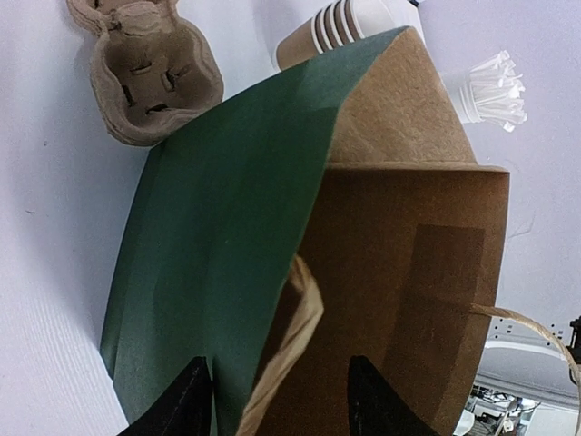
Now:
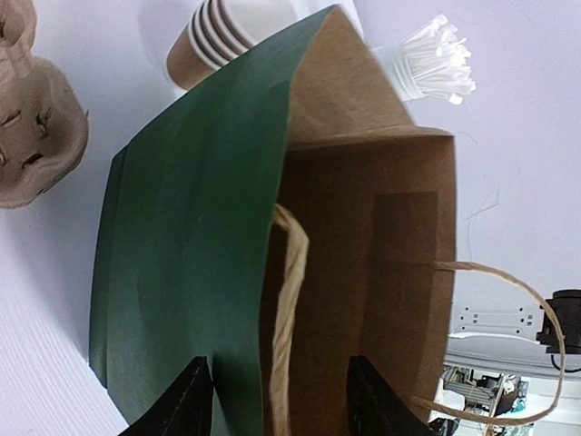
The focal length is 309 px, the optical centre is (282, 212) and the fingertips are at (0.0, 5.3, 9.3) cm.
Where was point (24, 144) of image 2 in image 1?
[151, 93]
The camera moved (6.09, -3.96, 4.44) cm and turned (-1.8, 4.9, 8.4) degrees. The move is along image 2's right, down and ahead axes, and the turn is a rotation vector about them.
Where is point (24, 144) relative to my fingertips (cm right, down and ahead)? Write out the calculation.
Match in image 1: (151, 93)
Lens distortion: too large to triangulate
Depth ≈ 19.2 cm
Right of the camera ≈ -21.7 cm
Down from the camera ≈ -5.7 cm
Offset = (right, down, depth) − fingertips = (-21.7, -5.7, 19.2) − (0.0, 5.3, 9.3) = (-21.7, -11.0, 9.9) cm
Between the fingers? no
